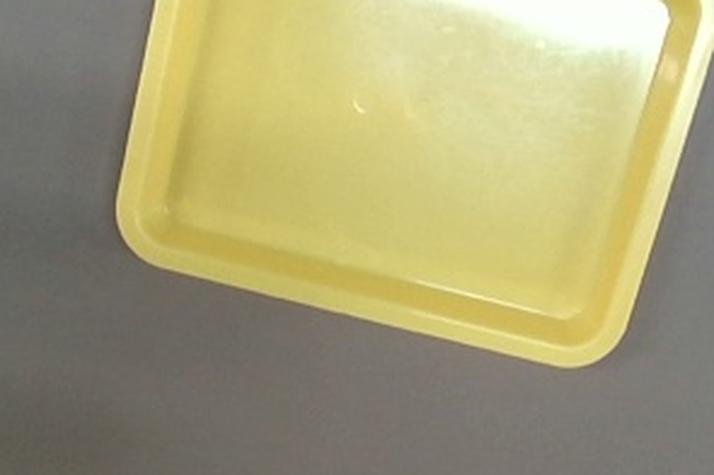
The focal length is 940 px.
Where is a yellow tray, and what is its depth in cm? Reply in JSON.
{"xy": [417, 98], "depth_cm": 59.9}
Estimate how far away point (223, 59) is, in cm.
59.8
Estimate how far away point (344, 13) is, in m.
0.589
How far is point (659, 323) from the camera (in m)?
0.623
